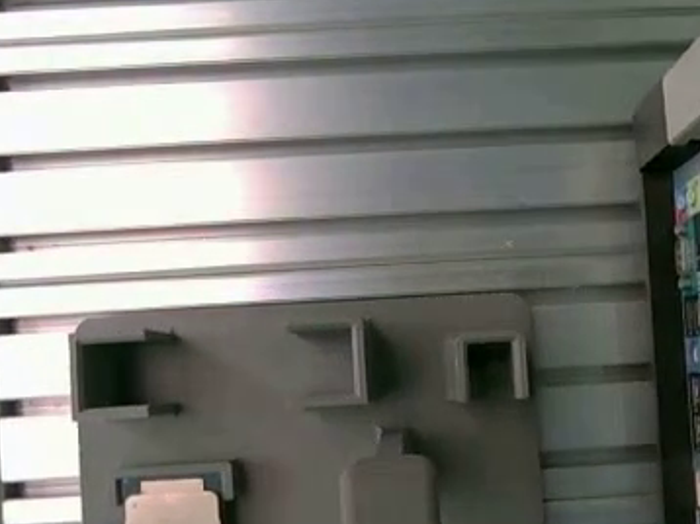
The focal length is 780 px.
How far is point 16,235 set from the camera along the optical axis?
0.397 metres

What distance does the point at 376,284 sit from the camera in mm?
380

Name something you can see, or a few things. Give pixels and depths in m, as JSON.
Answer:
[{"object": "grey tray", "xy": [266, 509], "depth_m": 0.363}]

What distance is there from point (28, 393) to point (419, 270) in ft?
0.654

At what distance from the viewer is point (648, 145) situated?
348 millimetres

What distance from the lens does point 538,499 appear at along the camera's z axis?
1.167 feet

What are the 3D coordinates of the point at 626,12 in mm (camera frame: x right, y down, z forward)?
(139, -124, 390)

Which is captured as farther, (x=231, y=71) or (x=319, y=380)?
(x=231, y=71)

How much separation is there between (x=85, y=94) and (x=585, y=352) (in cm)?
27.7

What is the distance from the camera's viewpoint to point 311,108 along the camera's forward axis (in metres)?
0.394

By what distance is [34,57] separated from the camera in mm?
408

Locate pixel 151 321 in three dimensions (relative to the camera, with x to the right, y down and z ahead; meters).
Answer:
(-0.095, 0.029, 0.382)

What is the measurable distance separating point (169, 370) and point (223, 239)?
0.225ft

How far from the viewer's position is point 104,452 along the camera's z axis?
1.221 ft

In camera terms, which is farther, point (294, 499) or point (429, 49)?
point (429, 49)

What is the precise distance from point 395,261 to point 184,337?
0.108 meters

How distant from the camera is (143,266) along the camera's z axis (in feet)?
1.280

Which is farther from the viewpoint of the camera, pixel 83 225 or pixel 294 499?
pixel 83 225
